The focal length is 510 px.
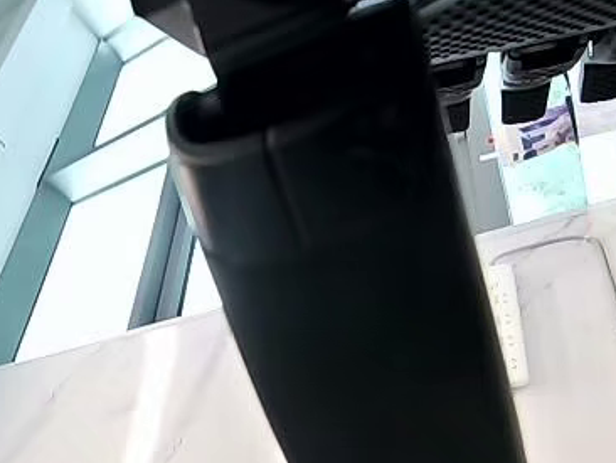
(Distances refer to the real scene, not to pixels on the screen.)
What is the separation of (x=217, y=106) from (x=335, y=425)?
0.037 m

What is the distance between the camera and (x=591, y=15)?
0.070 m

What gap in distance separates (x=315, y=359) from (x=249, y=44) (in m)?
0.033

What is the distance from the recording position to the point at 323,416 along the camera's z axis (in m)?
0.056

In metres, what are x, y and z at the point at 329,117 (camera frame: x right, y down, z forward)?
(0.002, -0.011, 0.049)

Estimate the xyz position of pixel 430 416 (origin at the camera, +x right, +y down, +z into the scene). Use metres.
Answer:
(0.014, 0.021, 0.055)

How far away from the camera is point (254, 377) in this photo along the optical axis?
0.057 meters

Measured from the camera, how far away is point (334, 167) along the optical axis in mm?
49

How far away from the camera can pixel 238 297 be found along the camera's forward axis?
54mm

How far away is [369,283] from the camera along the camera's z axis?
0.169 feet

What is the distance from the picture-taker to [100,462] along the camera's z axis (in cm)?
78.4

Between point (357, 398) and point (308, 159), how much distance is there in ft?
0.087

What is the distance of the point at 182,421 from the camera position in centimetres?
75.3

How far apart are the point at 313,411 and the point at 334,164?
28 mm

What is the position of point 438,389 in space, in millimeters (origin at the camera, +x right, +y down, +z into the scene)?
(14, 17, 54)

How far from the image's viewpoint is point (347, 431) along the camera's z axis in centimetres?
5.6
